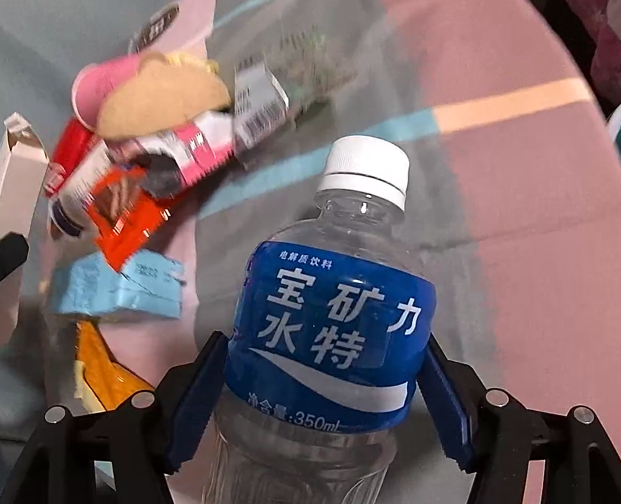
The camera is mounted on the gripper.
The z-distance from the camera to the round table seen at (510,209) is 12.3 cm.
From where the picture was taken, the blue packet seen at (116,291) is about 15.6 cm away.
Of the two, the orange wrapper seen at (126,225) and the bottle seen at (326,346), the farther is the orange wrapper.
